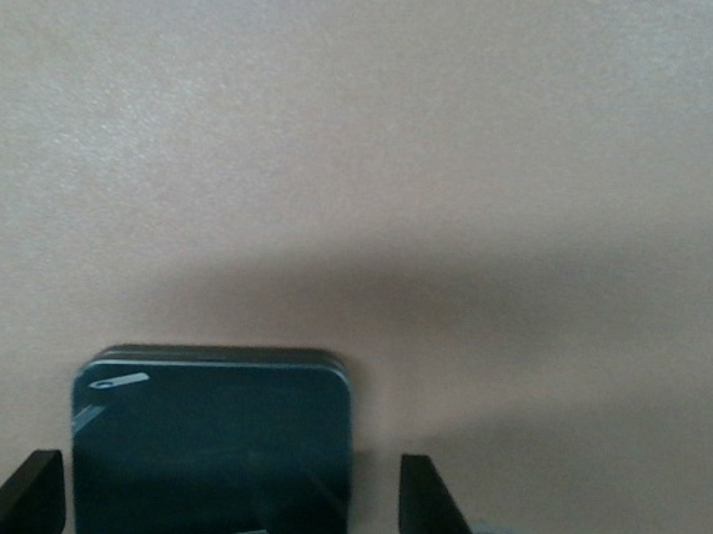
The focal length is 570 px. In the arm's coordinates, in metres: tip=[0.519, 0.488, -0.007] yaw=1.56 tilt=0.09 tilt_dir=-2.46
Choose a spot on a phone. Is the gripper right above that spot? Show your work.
Phone: at (213, 453)
Where the gripper would land: (236, 468)
Error right in the image ≈ -0.004 m
Error up in the image ≈ 0.010 m
Image right, in the arm's axes = (cos(yaw), sin(yaw)) = (cos(1.56), sin(1.56)) = (0.011, 1.000)
Image up, in the arm's axes = (-sin(yaw), cos(yaw)) = (-1.000, 0.011)
Move = error right × image right + error up × image up = -0.004 × (0.011, 1.000) + 0.010 × (-1.000, 0.011) = (-0.010, -0.004) m
New position = tip + move = (0.519, 0.488) + (-0.010, -0.004) = (0.509, 0.484) m
Distance to move = √((-0.010)² + (-0.004)²) = 0.011 m
Lined up (within 0.02 m)? 0.011 < 0.02, so yes
